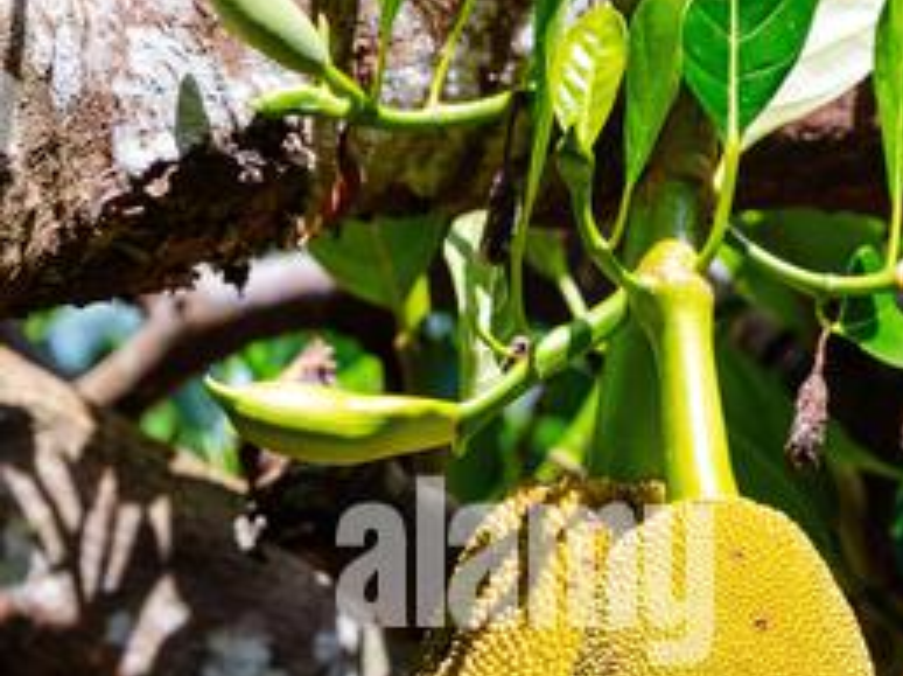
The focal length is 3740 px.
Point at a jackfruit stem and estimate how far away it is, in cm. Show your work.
Position in the image: (684, 373)
Edge pixels: (666, 243), (705, 499)
Size in pixels = √((705 - 666)² + (499 - 243)²) = 259 px
Real size ≈ 10.9 cm
Distance from the camera = focal length · real size / size in pixels = 3740 · 10.9 / 259 = 157.4 cm
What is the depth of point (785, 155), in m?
1.873
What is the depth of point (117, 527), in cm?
213.0
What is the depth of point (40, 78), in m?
1.478
